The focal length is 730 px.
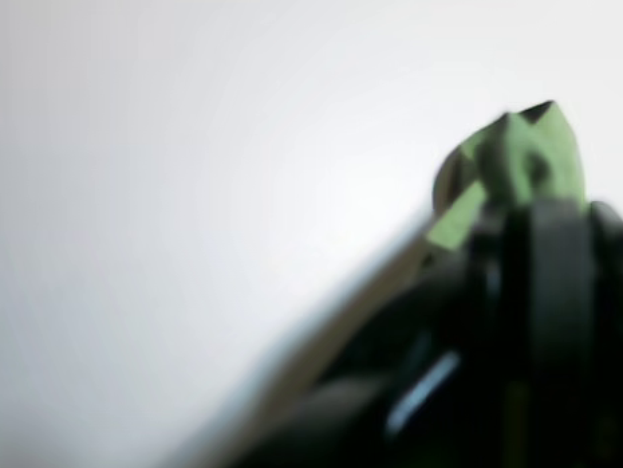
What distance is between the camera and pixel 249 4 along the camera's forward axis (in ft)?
0.863

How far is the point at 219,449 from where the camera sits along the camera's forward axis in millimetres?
214

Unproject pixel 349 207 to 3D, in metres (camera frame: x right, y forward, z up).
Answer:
(0.014, 0.250, 0.009)

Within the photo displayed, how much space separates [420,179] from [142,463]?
0.126m

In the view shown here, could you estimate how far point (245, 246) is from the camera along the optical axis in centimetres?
23.6

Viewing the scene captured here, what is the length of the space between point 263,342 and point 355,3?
0.425 feet

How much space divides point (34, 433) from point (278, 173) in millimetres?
99

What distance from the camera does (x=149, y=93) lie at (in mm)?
242

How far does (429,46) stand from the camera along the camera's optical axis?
0.282 m

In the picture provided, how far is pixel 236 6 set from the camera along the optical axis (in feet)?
0.858

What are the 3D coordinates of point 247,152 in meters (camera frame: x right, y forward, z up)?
(-0.018, 0.246, 0.025)

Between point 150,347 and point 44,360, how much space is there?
0.024 m

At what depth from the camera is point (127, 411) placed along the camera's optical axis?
0.693 feet

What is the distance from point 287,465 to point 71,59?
193 mm

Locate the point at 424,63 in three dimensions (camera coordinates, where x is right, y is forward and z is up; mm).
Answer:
(43, 279, 64)

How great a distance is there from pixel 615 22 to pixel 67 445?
0.274m

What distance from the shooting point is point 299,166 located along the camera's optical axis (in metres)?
0.249

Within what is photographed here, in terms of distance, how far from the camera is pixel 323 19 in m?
0.271
